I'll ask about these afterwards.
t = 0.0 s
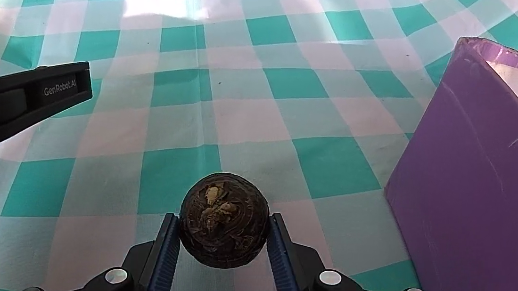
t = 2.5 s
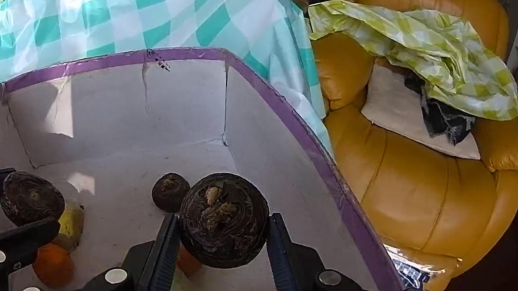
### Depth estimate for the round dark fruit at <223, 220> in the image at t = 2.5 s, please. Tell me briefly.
Roughly 4 inches from the viewpoint.

